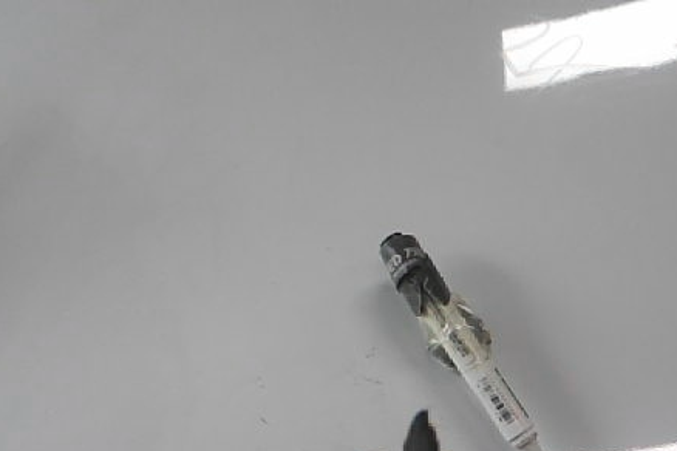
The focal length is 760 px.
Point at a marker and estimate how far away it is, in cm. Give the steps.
Pixel: (459, 340)
Endpoints: (381, 244), (537, 436)
Size in pixels = √((537 - 381)² + (436 - 244)²) = 247 px
Physical size ≈ 11.7 cm
Depth = focal length × physical size / size in pixels = 760 × 11.7 / 247 = 36.0 cm
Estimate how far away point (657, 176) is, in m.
0.39
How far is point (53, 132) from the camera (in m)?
0.43
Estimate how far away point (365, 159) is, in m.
0.41
